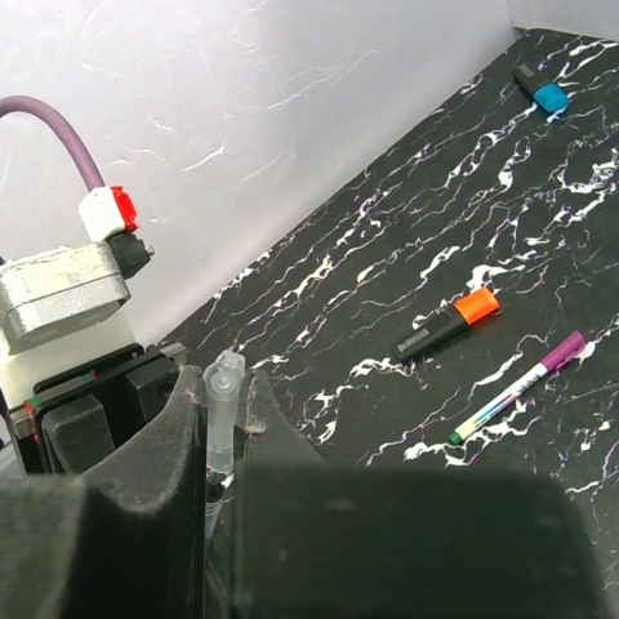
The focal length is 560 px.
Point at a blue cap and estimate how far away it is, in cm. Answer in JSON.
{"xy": [552, 97], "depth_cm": 64.4}
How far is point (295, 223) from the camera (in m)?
0.753
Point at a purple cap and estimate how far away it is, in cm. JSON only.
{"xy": [570, 347], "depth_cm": 46.8}
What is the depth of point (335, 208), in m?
0.731
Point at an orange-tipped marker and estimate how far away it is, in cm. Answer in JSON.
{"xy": [476, 306], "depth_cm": 53.1}
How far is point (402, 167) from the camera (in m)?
0.715
